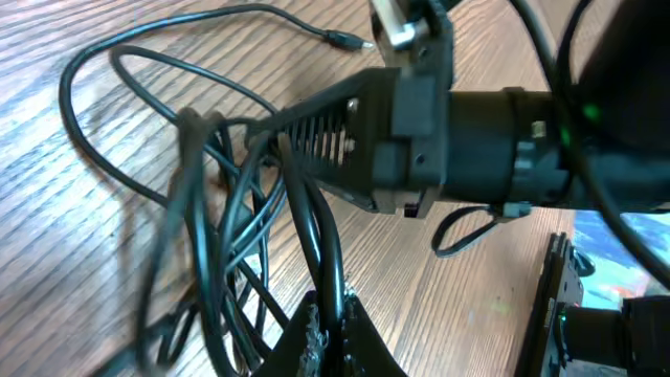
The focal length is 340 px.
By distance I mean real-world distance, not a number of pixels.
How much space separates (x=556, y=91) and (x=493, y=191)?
5.1 centimetres

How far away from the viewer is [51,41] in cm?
17.6

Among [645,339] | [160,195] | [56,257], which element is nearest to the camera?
[56,257]

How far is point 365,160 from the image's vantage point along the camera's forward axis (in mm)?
154

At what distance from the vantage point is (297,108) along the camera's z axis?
0.185m

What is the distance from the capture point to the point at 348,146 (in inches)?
6.62

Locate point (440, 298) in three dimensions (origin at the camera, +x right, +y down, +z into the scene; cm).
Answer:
(10.3, 10.8, 33.5)

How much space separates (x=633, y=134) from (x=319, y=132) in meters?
0.134

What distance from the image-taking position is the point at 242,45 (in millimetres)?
245

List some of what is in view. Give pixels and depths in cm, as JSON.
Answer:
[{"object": "small plug", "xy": [351, 43], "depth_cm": 30.8}]

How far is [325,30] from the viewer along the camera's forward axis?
292mm

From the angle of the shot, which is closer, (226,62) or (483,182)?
(483,182)

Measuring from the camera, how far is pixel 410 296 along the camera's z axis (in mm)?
310

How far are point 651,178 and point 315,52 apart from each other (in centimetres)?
23.7

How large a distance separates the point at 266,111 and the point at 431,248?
0.680 feet

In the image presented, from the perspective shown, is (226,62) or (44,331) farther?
(226,62)

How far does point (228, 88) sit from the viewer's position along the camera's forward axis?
233 millimetres

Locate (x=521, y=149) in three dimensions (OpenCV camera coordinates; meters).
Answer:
(0.080, -0.017, 0.146)
